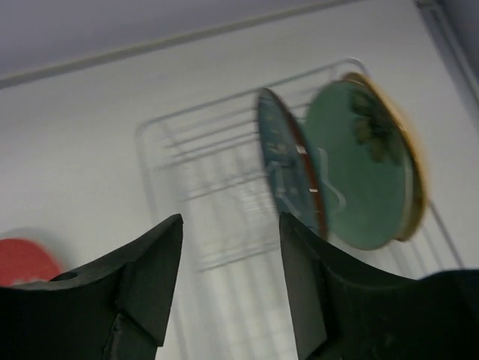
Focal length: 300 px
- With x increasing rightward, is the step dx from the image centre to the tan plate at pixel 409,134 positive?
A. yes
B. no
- A
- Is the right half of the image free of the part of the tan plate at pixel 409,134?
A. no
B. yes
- A
